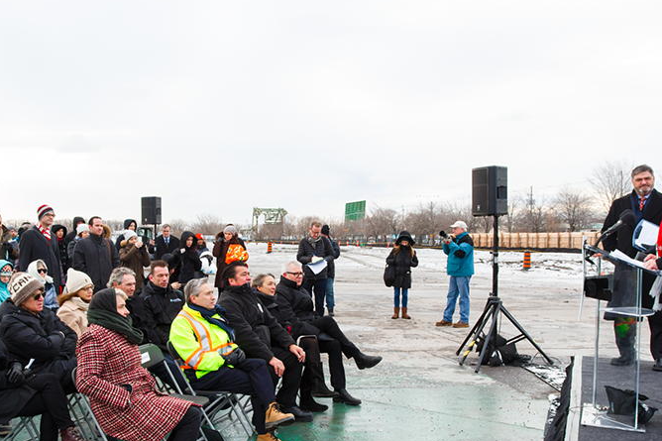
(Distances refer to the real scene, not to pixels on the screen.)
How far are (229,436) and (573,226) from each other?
2809 inches

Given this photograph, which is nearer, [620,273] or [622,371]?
[620,273]

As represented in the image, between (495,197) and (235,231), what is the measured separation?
445 centimetres

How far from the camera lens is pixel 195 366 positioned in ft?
14.2

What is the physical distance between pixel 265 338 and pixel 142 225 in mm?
10548

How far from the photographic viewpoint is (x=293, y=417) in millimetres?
4908

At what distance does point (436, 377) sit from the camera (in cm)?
664

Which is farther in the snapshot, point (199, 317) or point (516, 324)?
point (516, 324)

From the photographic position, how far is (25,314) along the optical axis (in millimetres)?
4094

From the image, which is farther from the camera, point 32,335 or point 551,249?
point 551,249

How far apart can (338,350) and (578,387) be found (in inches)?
82.8

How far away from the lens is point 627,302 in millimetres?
3930

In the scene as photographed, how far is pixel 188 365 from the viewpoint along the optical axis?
14.2ft

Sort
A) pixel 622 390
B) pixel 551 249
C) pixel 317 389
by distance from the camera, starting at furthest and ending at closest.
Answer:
pixel 551 249 → pixel 317 389 → pixel 622 390

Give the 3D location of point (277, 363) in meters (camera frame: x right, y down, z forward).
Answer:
(-0.43, 1.14, 4.70)

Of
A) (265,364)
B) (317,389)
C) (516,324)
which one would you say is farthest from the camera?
(516,324)

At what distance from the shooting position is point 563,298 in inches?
619

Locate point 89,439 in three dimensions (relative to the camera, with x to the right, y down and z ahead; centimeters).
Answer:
(-191, 174, 451)

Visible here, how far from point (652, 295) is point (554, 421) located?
1118 mm

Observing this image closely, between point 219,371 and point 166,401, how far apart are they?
89cm

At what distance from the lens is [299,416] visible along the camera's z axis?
5.03 meters

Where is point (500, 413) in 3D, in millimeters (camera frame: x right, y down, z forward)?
(1480, 1705, 5326)

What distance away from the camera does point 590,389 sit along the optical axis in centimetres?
447
